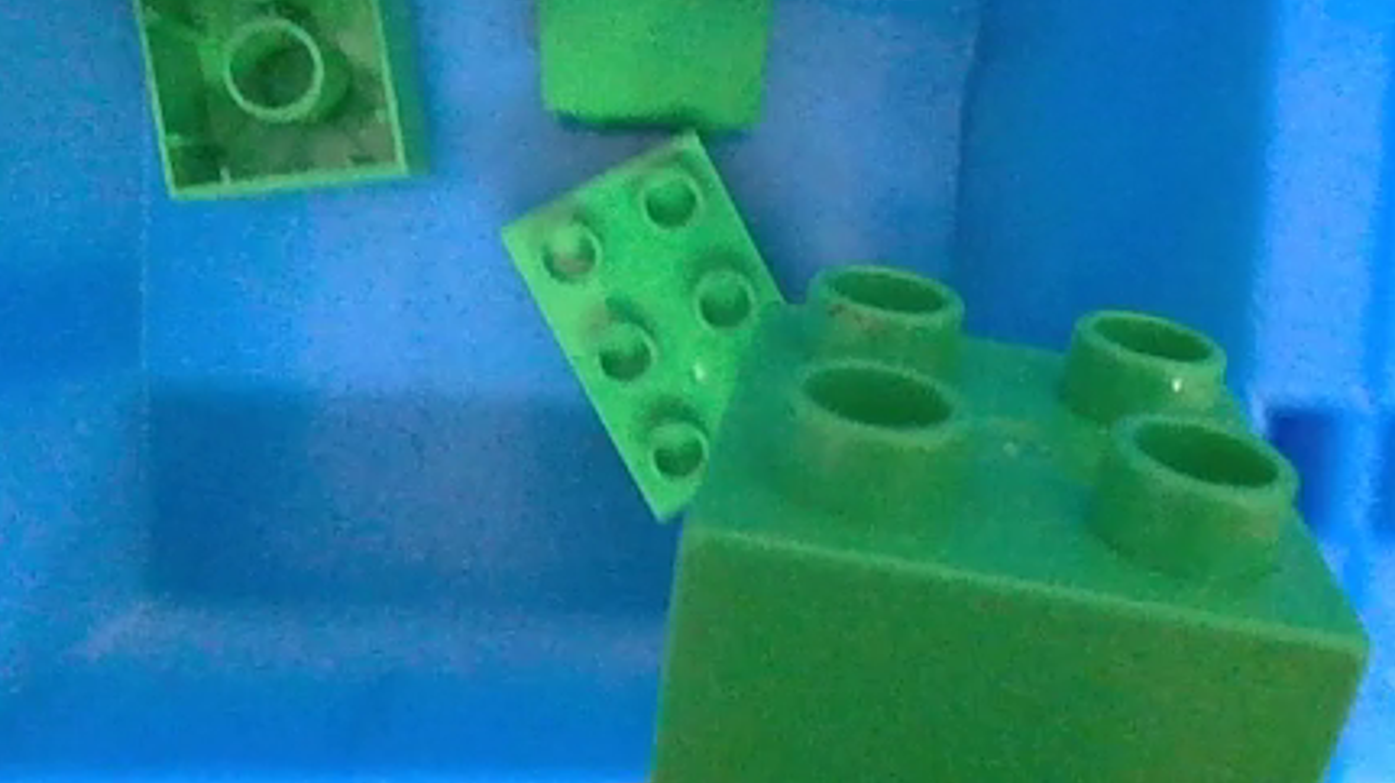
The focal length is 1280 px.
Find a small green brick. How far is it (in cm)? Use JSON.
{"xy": [645, 270], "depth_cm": 18.3}
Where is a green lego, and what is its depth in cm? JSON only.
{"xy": [1017, 648], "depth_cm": 5.9}
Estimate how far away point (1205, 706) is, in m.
0.06
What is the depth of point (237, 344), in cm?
19.4
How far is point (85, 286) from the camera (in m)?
0.17
